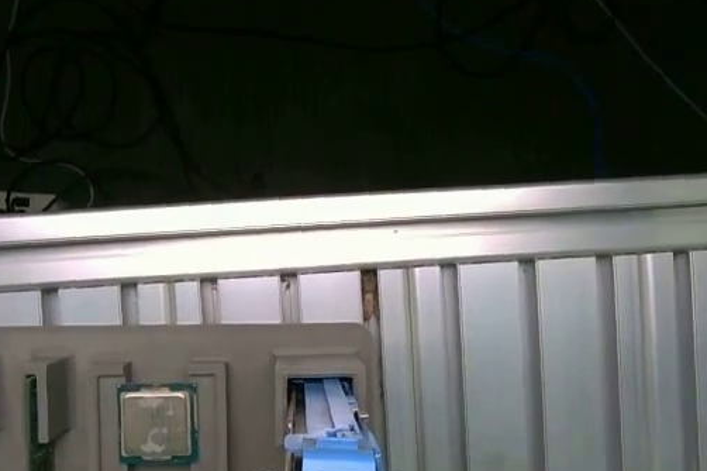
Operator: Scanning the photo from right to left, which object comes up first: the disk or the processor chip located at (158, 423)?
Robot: The disk
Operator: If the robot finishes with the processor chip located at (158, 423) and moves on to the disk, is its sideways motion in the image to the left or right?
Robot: Right
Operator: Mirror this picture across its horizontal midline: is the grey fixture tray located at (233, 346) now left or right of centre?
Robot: Left
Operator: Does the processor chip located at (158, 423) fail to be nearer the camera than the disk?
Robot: Yes
